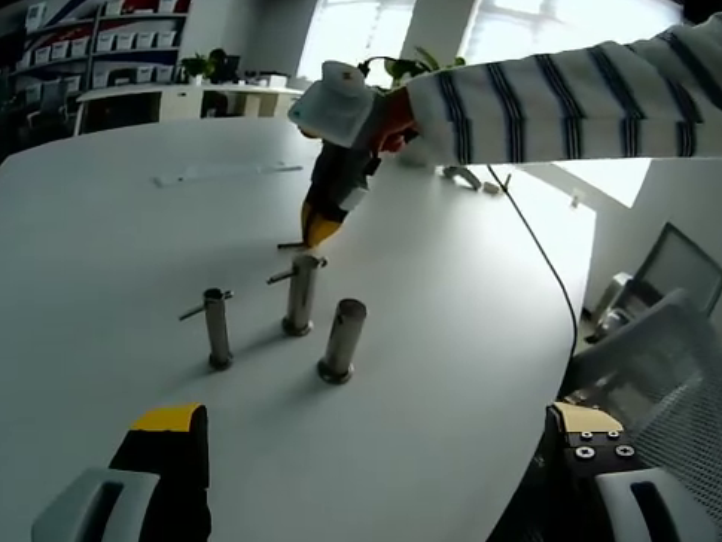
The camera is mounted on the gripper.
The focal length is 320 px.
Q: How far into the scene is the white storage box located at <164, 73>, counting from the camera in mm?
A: 3165 mm.
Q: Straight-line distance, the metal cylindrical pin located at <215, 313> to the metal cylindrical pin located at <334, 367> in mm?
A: 90 mm.
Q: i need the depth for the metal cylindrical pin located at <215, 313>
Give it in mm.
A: 173 mm.
